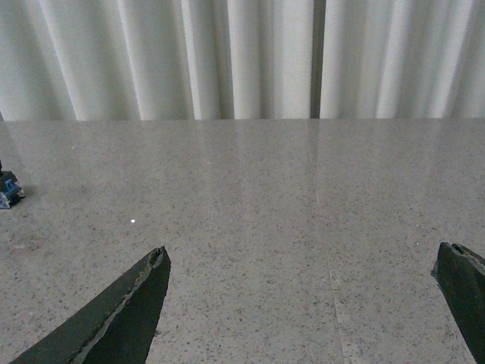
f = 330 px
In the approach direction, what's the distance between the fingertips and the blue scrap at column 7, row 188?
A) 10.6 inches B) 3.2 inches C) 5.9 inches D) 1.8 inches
A

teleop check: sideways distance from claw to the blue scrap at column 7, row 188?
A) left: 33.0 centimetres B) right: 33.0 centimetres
A

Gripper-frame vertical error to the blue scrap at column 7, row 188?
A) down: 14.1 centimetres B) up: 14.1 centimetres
A

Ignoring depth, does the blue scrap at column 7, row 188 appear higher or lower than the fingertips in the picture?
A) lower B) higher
B

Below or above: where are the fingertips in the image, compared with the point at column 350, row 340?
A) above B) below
A

